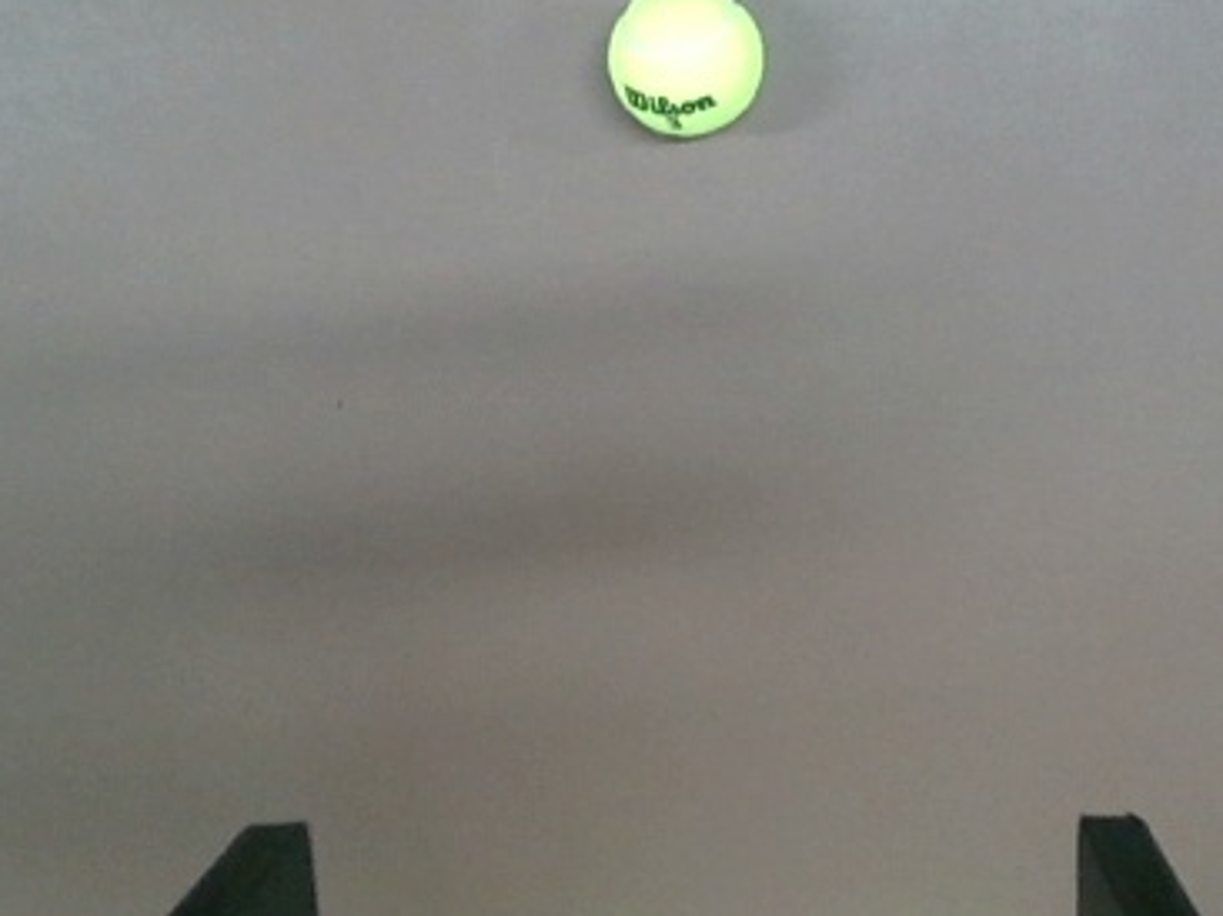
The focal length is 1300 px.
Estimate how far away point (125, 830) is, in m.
0.706
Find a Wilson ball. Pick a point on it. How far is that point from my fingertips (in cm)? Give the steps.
Where the fingertips would meet: pixel (698, 840), depth ≈ 16.4 cm
Wilson ball: pixel (686, 61), depth ≈ 55.0 cm
Ahead = object depth − fingertip depth = 55.0 − 16.4 = 38.6 cm
Right of the fingertips ≈ -3.0 cm
Down from the fingertips ≈ -19.1 cm
Total distance = √(ahead² + right² + down²) = √(38.6² + (-3.0)² + (-19.1)²) = 43.2 cm
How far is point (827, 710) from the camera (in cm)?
68.1
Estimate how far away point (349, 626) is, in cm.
67.6
